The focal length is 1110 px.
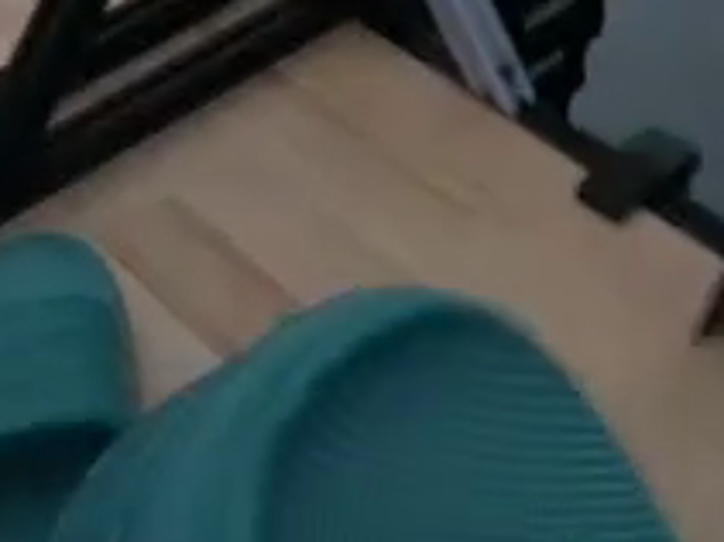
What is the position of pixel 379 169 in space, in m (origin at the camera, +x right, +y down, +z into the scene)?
(0.006, -0.047, 0.544)

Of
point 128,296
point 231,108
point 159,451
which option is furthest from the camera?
point 231,108

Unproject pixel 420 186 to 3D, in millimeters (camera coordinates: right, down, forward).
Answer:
(25, -38, 537)

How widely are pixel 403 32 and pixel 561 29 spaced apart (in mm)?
175

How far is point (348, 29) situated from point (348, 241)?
0.494 feet

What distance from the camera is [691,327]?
48.8 cm

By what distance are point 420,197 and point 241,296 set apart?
10.1 centimetres

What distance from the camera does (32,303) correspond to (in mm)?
414

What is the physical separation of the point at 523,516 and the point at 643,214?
0.426 m

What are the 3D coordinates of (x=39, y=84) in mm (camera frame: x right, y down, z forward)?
(-142, -82, 485)

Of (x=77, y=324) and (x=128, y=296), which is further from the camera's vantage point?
(x=128, y=296)

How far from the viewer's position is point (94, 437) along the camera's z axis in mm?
371

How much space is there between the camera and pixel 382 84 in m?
0.587

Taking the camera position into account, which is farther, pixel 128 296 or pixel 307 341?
pixel 128 296

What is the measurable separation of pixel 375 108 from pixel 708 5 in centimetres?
152.1

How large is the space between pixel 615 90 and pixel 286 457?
5.802 ft

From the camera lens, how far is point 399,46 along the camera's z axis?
0.604 meters

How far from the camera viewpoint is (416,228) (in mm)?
518

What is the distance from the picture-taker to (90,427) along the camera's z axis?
370 millimetres

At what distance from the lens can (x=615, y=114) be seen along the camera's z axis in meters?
1.764

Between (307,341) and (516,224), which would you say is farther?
(516,224)

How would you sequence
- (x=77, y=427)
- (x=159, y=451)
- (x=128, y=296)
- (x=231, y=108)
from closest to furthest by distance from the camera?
(x=159, y=451)
(x=77, y=427)
(x=128, y=296)
(x=231, y=108)

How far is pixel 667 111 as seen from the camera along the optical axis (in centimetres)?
177.2
